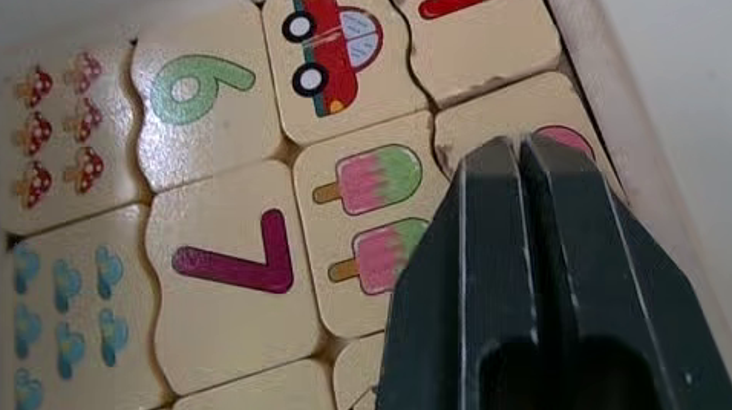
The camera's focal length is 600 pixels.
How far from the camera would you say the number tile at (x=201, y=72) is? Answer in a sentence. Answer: From where the picture was taken, the number tile at (x=201, y=72) is about 0.120 m away.
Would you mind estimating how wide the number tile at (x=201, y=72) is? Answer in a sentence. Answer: Width-wise, the number tile at (x=201, y=72) comes in at 0.027 m.
